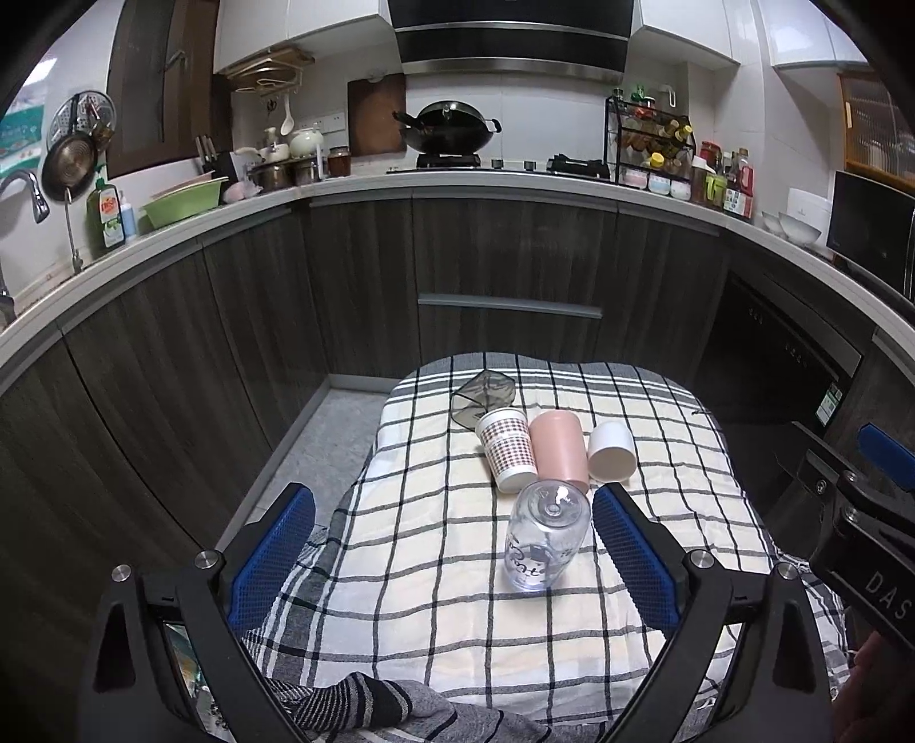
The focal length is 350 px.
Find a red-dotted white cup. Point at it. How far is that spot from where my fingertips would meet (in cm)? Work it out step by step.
Where the fingertips would meet: at (453, 479), depth ~ 13.1 cm
Red-dotted white cup: at (509, 449), depth ~ 42.0 cm
Forward = object depth - fingertip depth = 42.0 - 13.1 = 28.9 cm
Right of the fingertips ~ 6.8 cm
Down from the fingertips ~ 4.0 cm
Total distance = sqrt(forward**2 + right**2 + down**2) = sqrt(28.9**2 + 6.8**2 + 4.0**2) = 30.0 cm
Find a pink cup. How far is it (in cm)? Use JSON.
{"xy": [559, 451], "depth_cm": 41.1}
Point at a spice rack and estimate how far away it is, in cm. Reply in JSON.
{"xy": [652, 143], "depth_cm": 96.2}
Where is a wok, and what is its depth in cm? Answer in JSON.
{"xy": [449, 128], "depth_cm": 89.7}
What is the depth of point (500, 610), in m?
0.304
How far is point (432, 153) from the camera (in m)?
1.035
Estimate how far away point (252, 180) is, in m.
1.204
